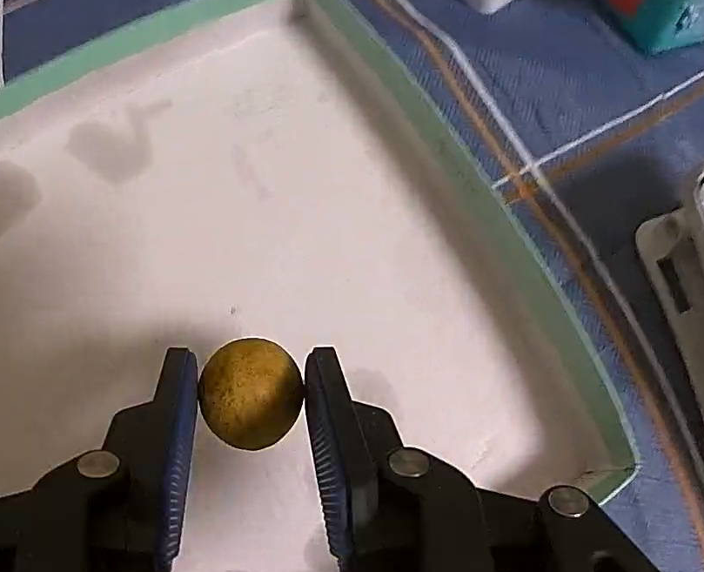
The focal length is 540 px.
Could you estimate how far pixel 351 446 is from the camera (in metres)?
0.086

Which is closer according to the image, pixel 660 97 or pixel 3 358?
pixel 3 358

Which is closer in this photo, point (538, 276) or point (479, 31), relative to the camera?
point (538, 276)

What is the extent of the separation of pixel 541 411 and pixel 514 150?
10.3cm

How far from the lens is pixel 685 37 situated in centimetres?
22.8

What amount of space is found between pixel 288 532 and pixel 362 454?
0.089 m

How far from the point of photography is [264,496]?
6.21 inches

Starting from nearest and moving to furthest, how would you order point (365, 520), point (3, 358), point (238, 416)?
1. point (365, 520)
2. point (238, 416)
3. point (3, 358)

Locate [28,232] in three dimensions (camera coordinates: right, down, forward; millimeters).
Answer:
(-128, -19, 184)

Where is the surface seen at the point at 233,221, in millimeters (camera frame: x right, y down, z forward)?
(-43, -23, 189)

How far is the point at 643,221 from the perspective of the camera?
0.199 m

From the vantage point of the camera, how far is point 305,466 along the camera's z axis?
0.530 ft

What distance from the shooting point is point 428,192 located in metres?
0.193

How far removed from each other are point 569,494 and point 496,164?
15.3 cm

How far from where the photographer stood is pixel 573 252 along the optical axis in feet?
0.635

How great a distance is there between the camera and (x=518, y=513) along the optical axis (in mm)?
78

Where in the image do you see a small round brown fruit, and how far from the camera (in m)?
[249, 393], 0.116 m

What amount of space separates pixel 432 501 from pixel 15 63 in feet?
0.877
